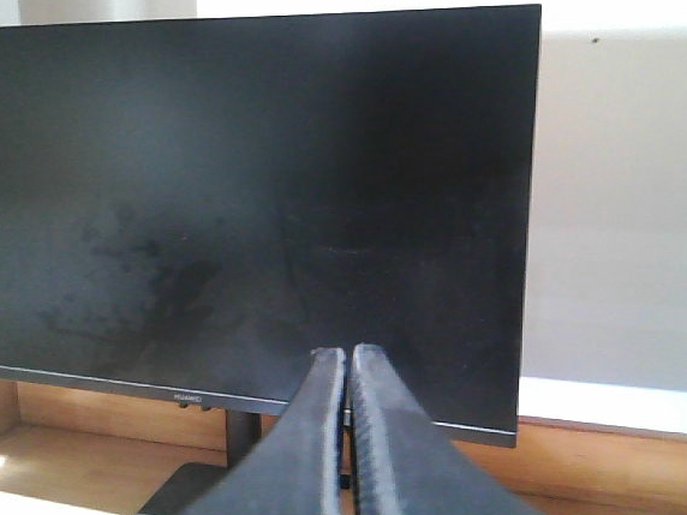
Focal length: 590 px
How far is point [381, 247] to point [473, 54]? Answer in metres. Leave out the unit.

0.153

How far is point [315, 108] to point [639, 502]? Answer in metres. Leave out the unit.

0.519

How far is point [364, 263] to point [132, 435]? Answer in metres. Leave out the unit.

0.451

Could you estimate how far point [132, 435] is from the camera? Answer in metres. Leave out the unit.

0.747

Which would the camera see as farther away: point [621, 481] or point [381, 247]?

point [621, 481]

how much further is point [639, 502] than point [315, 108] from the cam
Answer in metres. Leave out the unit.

0.184

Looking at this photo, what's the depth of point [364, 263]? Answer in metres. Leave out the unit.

0.461

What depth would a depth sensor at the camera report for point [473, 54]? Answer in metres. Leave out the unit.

0.405

